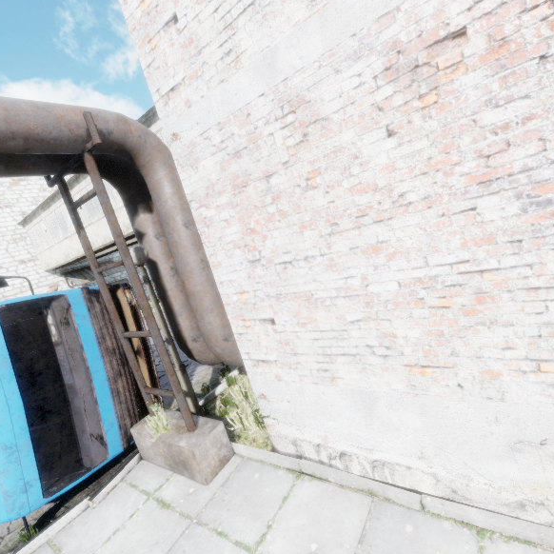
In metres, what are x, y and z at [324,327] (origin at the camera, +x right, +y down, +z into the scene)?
(0.52, 0.55, 3.36)

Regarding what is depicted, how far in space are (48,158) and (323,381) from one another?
186 inches

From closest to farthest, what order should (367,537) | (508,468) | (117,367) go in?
(508,468) → (367,537) → (117,367)

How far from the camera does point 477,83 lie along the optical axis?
78.6 inches

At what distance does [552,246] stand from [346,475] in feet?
10.4

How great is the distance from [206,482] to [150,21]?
581 cm

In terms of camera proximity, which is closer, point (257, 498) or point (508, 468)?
point (508, 468)

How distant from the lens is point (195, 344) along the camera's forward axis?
570 centimetres

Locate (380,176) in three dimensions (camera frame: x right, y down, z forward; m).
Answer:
(0.88, -0.85, 2.53)

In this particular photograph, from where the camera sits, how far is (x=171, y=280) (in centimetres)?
547

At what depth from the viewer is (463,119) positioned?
2101mm

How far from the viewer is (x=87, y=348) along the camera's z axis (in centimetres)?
515

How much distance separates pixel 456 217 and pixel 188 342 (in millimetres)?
4782

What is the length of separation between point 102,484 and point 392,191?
20.1ft

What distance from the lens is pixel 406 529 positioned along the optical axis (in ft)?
9.92

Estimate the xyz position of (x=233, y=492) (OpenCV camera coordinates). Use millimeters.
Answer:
(-562, 2821, 4110)

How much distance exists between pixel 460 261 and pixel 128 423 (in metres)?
5.78

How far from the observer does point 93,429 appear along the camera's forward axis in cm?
504

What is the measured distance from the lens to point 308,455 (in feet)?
13.7

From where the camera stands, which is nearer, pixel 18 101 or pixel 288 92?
pixel 288 92

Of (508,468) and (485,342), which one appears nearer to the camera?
(485,342)

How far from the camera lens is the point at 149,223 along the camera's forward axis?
5.28m

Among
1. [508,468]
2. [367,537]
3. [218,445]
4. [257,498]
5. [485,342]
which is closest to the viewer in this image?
[485,342]
